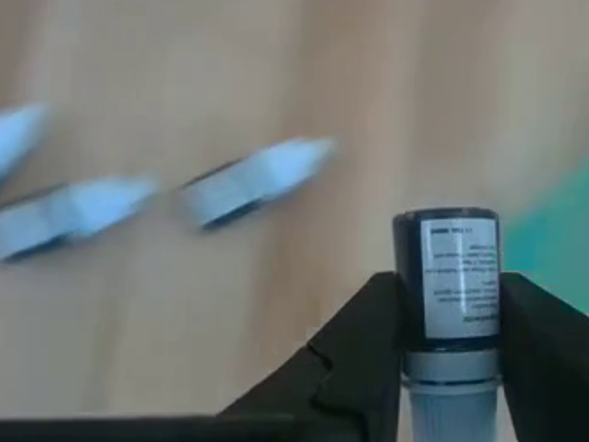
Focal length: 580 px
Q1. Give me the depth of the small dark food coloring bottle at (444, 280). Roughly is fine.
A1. 9 cm

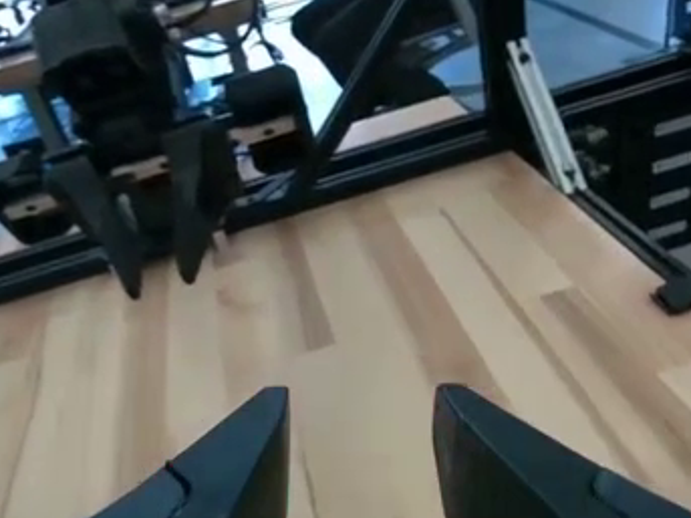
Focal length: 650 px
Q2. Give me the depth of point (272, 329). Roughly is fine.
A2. 51 cm

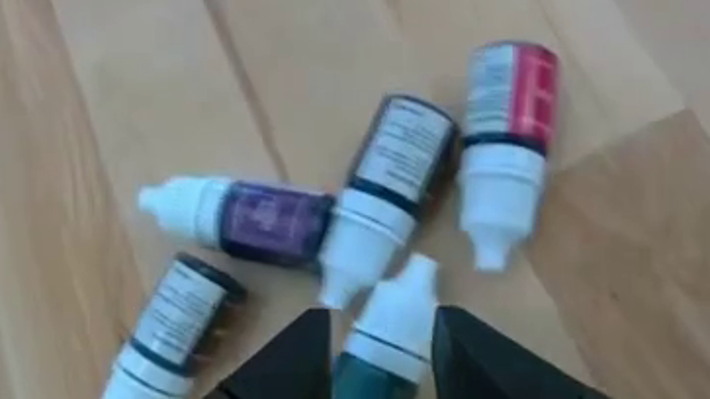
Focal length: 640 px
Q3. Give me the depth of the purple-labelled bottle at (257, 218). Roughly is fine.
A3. 14 cm

